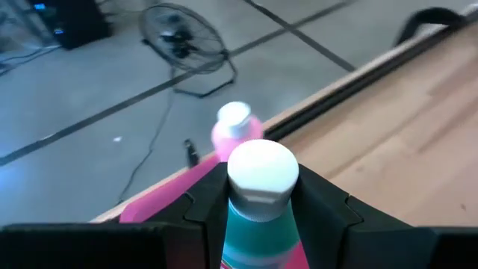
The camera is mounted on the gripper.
Q1. A robot ignoring depth compares the image sizes of the teal squeeze bottle near column 261, row 241 and the pink bottle near column 237, row 127. Would it overestimate or underestimate the true size of the teal squeeze bottle near column 261, row 241 relative to the pink bottle near column 237, row 127?
A1. Overestimate.

Q2. Would an on-camera flash light the pink bottle near column 237, row 127 less strongly than the white cap near column 263, row 165?
A2. Yes.

